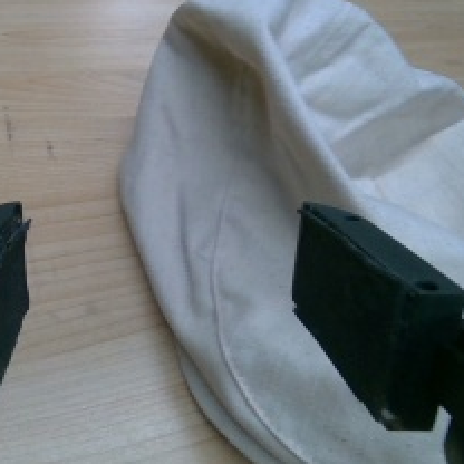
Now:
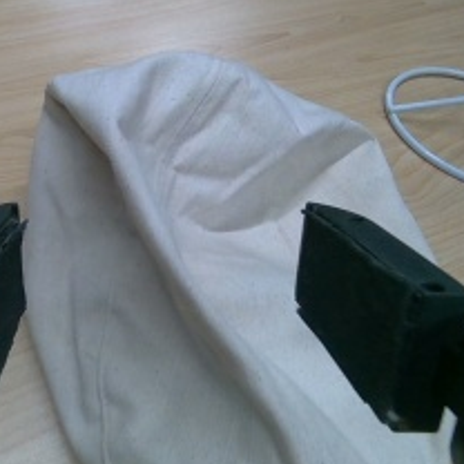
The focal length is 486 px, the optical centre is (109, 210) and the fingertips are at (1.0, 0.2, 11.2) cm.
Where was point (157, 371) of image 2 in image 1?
[274, 274]
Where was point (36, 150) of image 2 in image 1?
[153, 73]
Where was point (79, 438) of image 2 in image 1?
[188, 331]
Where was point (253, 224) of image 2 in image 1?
[352, 177]
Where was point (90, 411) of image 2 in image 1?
[201, 306]
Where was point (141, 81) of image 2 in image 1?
[285, 1]
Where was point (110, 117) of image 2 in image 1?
[262, 22]
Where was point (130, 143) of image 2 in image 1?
[279, 51]
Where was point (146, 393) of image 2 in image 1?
[263, 291]
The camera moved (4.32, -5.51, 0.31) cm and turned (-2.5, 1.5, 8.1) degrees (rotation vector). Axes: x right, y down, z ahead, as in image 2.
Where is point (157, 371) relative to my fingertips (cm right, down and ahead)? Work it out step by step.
Match in image 1: (274, 274)
Lens distortion: small
Without the rotation = (274, 274) rotated by (2.5, -1.5, -8.1) degrees = (265, 229)
Parallax in y = 229 − 371 = -142 px
Pixels from centre = 229 − 210 = 19 px
Depth = (focal length × move down − pixels from centre × move ahead) / parallax = (486 × (-5.51) − 19 × 0.31) / (-142) = (-2677.86 − 5.89) / (-142) = -2683.75 / (-142) = 18.9 cm
Right of the camera = (x − centre x) × depth / focal length = (157 − 109) × 18.9 / 486 = 1.9 cm
Down from the camera = (y − centre y) × depth / focal length = (371 − 210) × 18.9 / 486 = 6.3 cm
Offset = (right, down, depth) − fingertips = (1.9, 6.3, 18.9) − (1.0, 0.2, 11.2) = (0.9, 6.1, 7.7) cm
If I closed now, would that point be between the fingertips? no
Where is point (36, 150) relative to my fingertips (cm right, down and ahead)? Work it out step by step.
Match in image 1: (153, 73)
Lens distortion: small
Without the rotation = (153, 73) rotated by (2.5, -1.5, -8.1) degrees = (119, 46)
Parallax in y = 46 − 150 = -104 px
Pixels from centre = 46 − 210 = -164 px
Depth = (focal length × move down − pixels from centre × move ahead) / parallax = (486 × (-5.51) − (-164) × 0.31) / (-104) = (-2677.86 − (-50.84)) / (-104) = -2627.02 / (-104) = 25.3 cm
Right of the camera = (x − centre x) × depth / focal length = (36 − 109) × 25.3 / 486 = -3.8 cm
Down from the camera = (y − centre y) × depth / focal length = (150 − 210) × 25.3 / 486 = -3.1 cm
Offset = (right, down, depth) − fingertips = (-3.8, -3.1, 25.3) − (1.0, 0.2, 11.2) = (-4.8, -3.3, 14.1) cm
If I closed now, would that point be between the fingertips? no
